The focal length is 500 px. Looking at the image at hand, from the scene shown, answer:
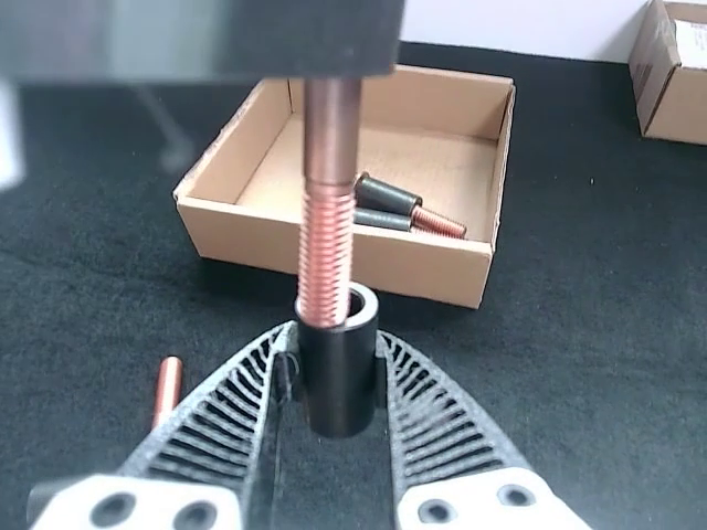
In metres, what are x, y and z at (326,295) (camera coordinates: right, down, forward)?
(-0.005, 0.008, 0.104)

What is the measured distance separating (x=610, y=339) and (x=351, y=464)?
0.412 ft

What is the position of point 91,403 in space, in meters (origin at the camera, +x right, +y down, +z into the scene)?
(-0.109, 0.062, 0.213)

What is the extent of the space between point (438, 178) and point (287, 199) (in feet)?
0.292

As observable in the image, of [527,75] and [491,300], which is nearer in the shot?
[491,300]

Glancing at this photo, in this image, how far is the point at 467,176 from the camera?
29.5cm

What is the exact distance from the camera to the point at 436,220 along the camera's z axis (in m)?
0.258

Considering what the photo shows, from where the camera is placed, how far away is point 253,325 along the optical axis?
0.775ft

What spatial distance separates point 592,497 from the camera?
180 mm

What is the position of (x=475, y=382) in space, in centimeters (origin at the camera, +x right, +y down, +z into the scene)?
(5.3, 5.3, 21.2)

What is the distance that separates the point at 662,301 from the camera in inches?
9.26

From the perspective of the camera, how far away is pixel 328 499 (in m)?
0.184

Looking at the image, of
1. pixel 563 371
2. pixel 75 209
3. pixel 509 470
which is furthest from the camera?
pixel 75 209

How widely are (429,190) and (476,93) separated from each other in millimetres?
65

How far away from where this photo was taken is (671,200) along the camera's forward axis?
11.07 inches

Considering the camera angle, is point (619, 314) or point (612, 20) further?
point (612, 20)

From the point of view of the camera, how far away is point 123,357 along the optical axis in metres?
0.227

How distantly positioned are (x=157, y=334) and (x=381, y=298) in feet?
0.349

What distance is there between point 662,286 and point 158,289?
0.806 ft

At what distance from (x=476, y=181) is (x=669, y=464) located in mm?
166

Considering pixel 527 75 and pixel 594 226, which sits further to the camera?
pixel 527 75

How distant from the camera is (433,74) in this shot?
297mm

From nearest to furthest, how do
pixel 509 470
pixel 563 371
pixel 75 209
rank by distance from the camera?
pixel 509 470, pixel 563 371, pixel 75 209
